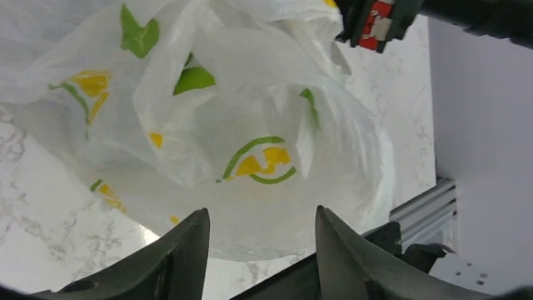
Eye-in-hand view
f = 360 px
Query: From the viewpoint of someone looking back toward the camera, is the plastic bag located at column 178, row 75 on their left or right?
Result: right
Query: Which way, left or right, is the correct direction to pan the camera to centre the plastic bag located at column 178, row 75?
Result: left
